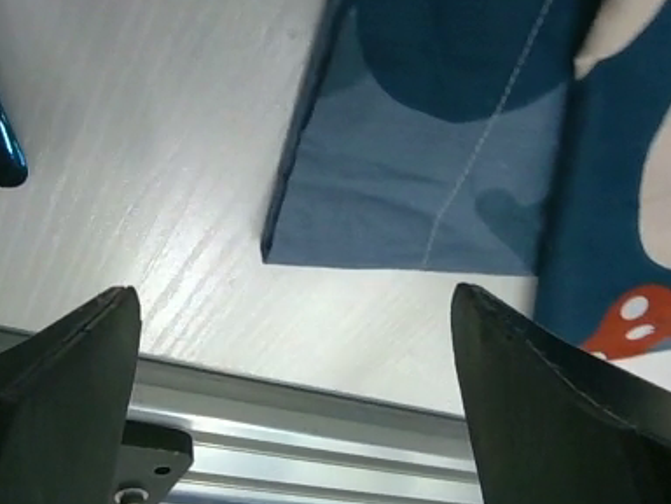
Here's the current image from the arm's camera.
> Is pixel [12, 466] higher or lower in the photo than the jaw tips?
Lower.
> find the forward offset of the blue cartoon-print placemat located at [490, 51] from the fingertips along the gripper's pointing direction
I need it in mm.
50 millimeters.
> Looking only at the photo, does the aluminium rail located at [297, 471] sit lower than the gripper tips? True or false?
True.
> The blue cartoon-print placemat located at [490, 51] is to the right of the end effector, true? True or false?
True.
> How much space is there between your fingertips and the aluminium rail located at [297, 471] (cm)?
18 centimeters.
